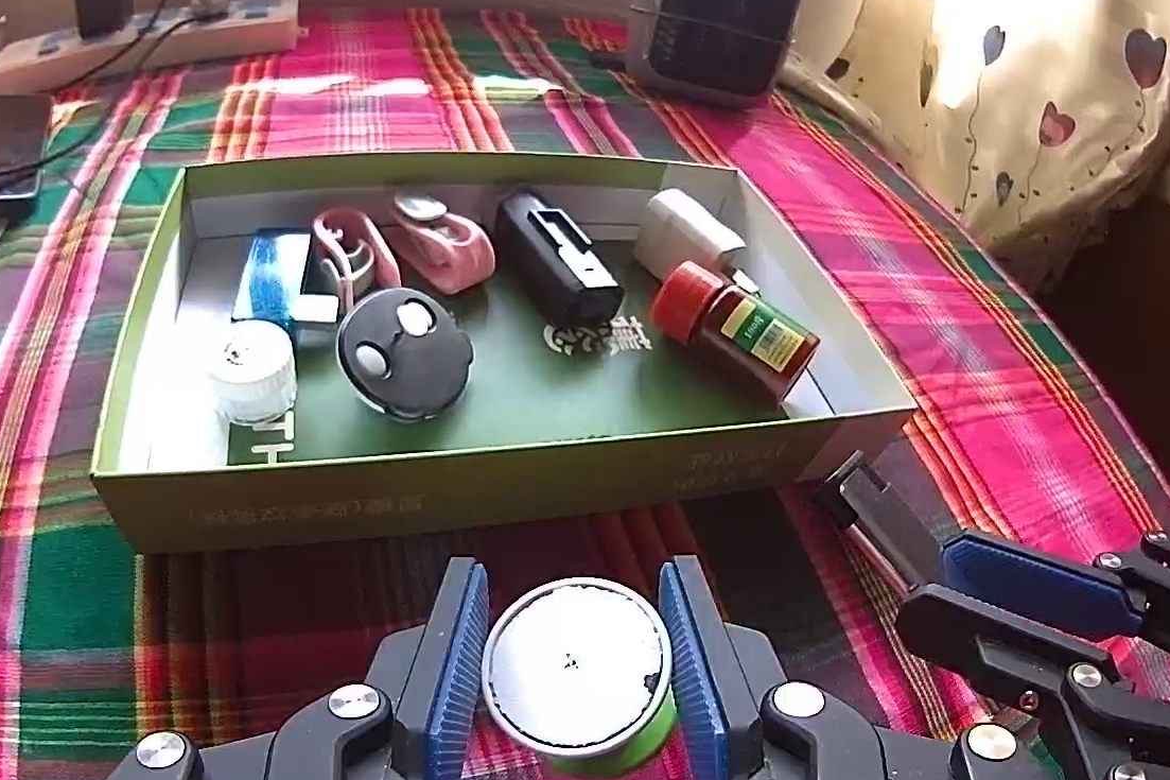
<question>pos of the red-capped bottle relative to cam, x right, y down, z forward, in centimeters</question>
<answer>(4.7, -3.3, 22.1)</answer>
